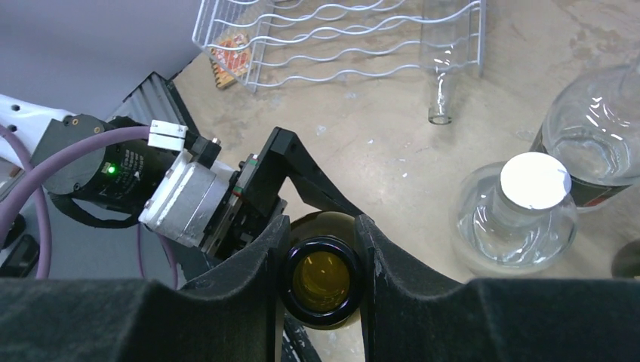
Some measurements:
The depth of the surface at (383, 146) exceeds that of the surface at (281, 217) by 32.4 cm.
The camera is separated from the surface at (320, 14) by 57.3 cm.
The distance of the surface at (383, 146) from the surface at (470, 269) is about 19.4 cm.
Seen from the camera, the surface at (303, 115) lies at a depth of 52.9 cm.
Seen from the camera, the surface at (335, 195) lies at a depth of 28.1 cm.
